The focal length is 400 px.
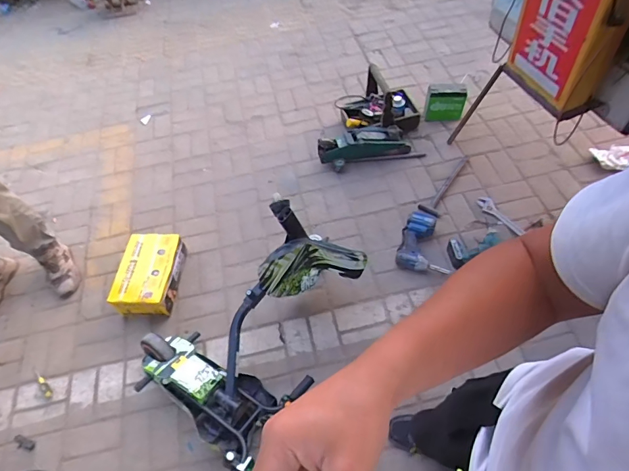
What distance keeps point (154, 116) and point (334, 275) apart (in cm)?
133.9

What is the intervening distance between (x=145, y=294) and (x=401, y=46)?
5.830 ft

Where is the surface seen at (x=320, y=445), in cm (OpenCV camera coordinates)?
(0.4, 12.8, 24.5)

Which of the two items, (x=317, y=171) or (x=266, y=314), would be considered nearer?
(x=266, y=314)

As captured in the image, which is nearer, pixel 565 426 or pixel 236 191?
pixel 565 426

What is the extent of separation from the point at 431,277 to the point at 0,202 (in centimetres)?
152.9

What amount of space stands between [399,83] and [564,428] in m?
2.034

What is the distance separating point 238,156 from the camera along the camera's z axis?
196.0 centimetres

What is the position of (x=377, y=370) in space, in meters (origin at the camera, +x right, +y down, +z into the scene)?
(0.044, 0.095, 0.285)

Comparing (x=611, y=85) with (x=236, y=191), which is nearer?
(x=611, y=85)

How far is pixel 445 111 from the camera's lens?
190.9 cm

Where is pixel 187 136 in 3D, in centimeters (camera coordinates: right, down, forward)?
(-65.2, -50.7, 206.2)

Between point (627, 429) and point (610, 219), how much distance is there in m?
0.143

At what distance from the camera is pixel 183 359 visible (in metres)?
1.328

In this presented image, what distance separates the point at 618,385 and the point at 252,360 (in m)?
1.281

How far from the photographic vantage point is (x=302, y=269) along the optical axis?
4.853 feet

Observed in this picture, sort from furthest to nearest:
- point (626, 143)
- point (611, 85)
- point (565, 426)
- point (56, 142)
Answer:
point (56, 142), point (626, 143), point (611, 85), point (565, 426)

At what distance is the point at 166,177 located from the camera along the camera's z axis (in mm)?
1934

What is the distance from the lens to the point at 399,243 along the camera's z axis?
64.02 inches

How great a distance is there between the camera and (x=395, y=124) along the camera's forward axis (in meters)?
1.830

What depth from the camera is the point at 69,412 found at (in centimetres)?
137.5

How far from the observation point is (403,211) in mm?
1696

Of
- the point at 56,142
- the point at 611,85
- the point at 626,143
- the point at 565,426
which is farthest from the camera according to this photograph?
the point at 56,142
